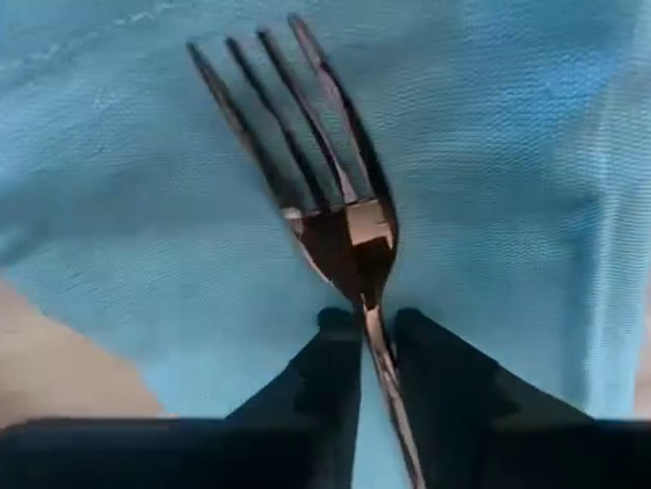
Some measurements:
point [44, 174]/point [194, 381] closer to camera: Point [44, 174].
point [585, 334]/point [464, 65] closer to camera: Point [464, 65].
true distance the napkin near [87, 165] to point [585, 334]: 11.6cm.
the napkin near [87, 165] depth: 8.7cm.
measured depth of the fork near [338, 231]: 9.5cm.
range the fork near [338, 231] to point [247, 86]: 3.4cm.
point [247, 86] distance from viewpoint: 8.0cm.
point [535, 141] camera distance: 8.0cm.
